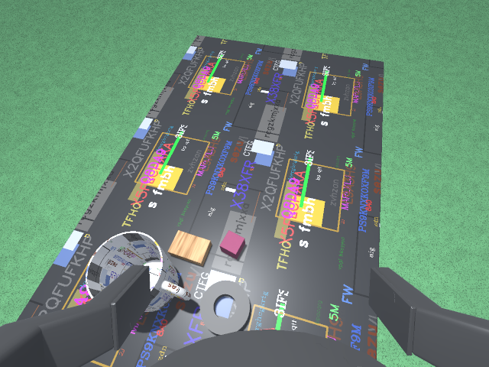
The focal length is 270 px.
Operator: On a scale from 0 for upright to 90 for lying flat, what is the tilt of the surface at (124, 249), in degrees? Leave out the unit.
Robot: 3
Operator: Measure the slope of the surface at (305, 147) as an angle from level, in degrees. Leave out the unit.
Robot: 0
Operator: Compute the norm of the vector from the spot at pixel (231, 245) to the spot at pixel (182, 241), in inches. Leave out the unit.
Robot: 3
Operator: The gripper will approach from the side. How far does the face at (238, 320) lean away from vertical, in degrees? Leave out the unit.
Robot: 90
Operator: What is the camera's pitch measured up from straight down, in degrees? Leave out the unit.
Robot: 31
